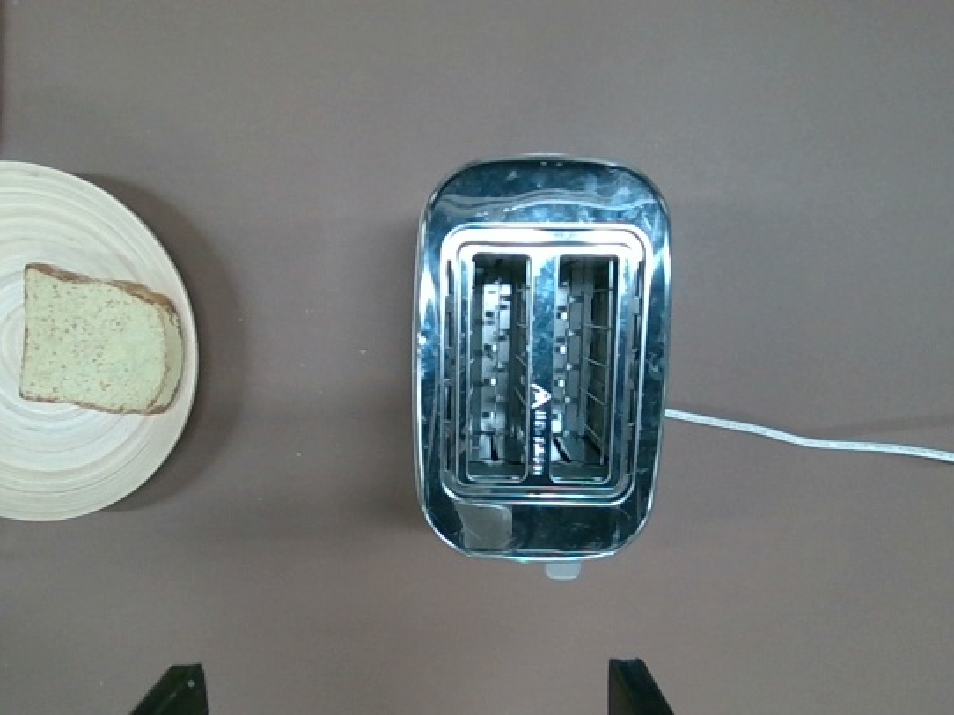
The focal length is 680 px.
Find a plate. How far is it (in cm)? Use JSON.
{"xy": [9, 457], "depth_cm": 60.9}
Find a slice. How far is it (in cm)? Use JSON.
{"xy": [102, 347], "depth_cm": 57.0}
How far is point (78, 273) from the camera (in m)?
0.581
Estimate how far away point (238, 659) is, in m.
0.654
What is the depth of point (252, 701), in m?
0.661
